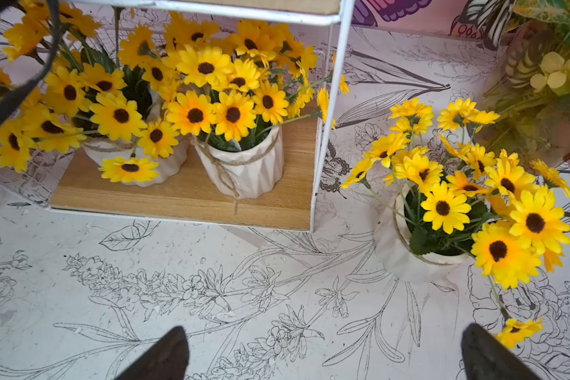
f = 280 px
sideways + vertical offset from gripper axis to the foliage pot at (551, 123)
right: 26.0 centimetres, then up: 0.2 centimetres
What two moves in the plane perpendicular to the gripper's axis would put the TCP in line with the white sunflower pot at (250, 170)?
left: 7.8 centimetres, then down: 2.7 centimetres
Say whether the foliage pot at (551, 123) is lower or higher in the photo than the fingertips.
higher
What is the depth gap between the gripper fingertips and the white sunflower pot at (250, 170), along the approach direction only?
19.6 centimetres
